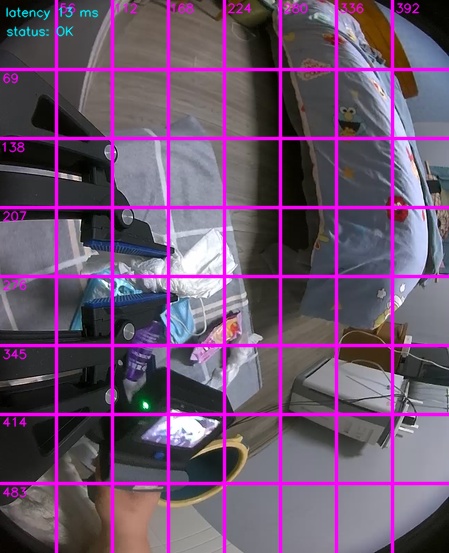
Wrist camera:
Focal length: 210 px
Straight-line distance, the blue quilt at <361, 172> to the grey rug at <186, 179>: 52.1 cm.
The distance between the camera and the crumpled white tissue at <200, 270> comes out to 13.6 cm.
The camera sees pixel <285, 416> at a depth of 98.6 cm.
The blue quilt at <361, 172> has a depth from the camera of 46.4 cm.
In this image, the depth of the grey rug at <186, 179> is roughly 28.5 cm.
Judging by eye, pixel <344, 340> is 134.8 cm from the camera.
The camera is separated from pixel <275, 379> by 86.6 cm.
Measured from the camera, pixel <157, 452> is 12.2 cm away.
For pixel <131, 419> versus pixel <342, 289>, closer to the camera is pixel <131, 419>.
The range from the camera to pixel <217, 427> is 15.0 cm.
